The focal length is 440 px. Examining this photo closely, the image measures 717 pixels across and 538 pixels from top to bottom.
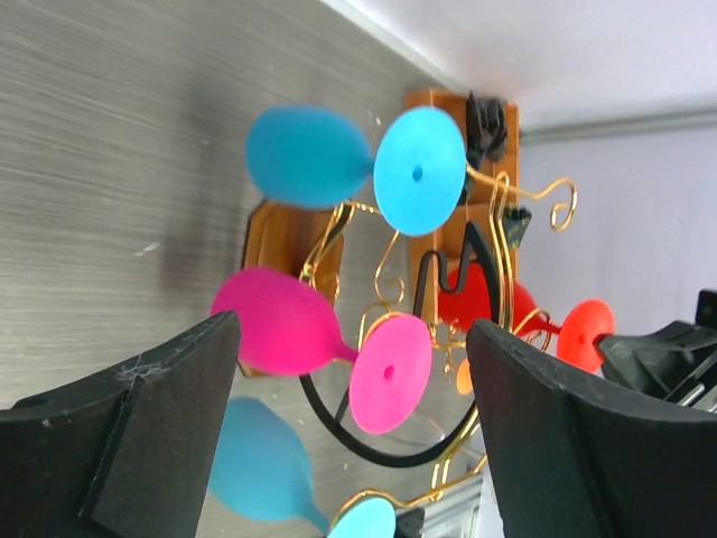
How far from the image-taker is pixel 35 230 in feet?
1.181

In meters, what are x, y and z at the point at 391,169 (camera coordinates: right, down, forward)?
(0.023, -0.072, 0.311)

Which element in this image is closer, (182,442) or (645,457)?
(645,457)

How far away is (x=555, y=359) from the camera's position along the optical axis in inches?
4.01

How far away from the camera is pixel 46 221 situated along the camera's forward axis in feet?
1.196

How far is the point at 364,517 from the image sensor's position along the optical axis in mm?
301

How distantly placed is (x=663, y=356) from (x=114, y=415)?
18.20 inches

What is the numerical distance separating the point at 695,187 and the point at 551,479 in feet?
2.760

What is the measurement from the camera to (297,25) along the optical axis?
0.513m

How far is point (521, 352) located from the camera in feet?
0.349

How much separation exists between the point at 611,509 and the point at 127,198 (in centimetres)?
43.6

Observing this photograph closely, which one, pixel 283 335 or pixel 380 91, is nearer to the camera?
pixel 283 335

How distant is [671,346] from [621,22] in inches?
15.83

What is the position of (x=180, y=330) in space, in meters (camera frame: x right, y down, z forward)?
(-0.184, 0.061, 0.454)

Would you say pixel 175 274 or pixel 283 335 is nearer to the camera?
pixel 283 335

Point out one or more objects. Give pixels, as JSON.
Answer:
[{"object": "pink glass", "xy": [282, 326]}]

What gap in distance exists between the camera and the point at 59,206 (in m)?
0.370

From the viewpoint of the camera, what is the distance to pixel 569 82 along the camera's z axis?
700mm
